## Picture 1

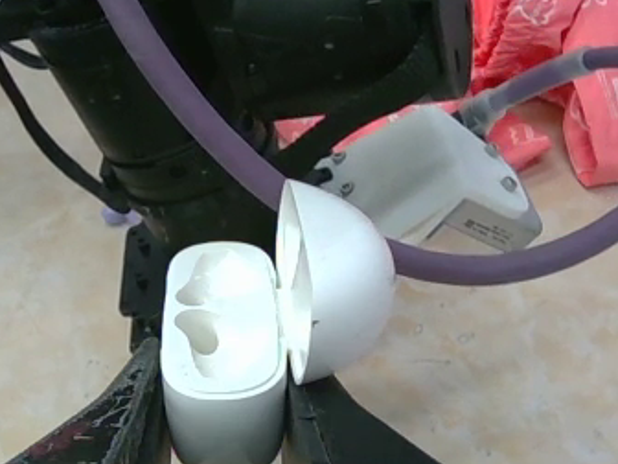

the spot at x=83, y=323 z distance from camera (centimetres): 39.0
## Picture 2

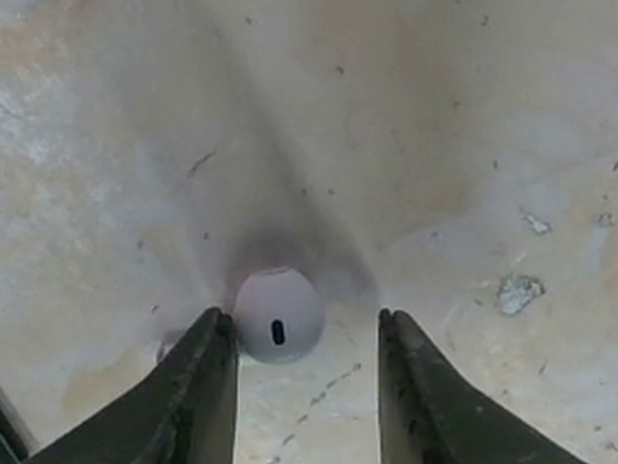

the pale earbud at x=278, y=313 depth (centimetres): 14.4
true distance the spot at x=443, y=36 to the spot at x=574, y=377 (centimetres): 7.5
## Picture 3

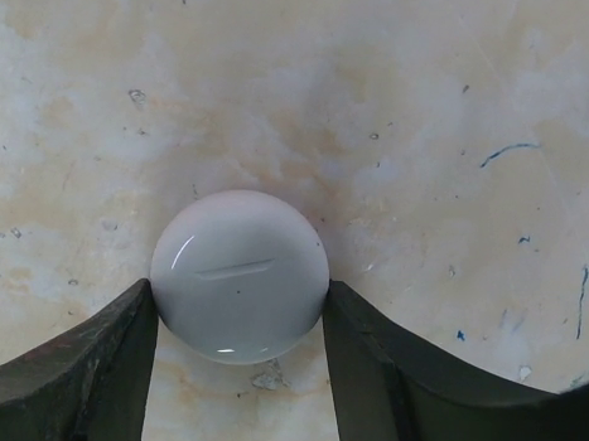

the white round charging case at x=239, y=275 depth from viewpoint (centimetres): 13.0
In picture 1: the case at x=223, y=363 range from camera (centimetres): 11.2
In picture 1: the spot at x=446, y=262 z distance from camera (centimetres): 16.4
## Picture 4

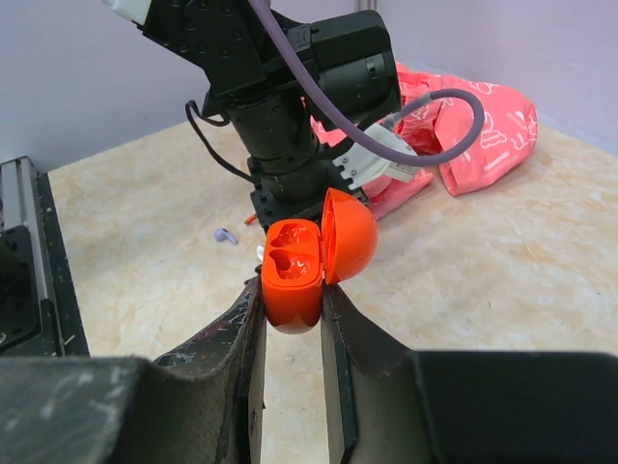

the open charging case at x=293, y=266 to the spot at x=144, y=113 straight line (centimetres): 70.6
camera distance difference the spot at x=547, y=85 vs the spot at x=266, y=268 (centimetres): 46.0
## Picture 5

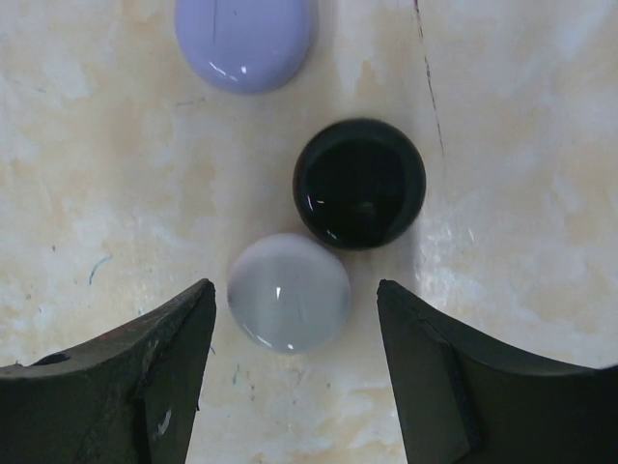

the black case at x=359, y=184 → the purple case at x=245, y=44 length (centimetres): 6.3
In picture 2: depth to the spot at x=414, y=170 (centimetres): 14.1
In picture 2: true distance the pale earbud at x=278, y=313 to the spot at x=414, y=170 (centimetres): 3.3
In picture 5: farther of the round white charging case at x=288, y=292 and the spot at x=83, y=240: spot at x=83, y=240
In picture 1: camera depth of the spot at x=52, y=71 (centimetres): 20.4
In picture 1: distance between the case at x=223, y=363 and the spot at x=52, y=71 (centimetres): 12.9
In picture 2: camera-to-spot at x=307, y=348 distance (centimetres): 14.8
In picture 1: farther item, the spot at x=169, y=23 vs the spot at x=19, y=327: spot at x=19, y=327
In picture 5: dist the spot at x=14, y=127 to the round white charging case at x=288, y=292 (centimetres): 14.1
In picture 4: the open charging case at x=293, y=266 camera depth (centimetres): 13.2
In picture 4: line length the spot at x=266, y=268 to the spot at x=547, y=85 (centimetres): 64.9
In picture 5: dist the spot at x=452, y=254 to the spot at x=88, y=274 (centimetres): 16.1
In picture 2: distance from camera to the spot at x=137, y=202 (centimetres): 14.3
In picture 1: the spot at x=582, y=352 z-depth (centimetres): 38.7
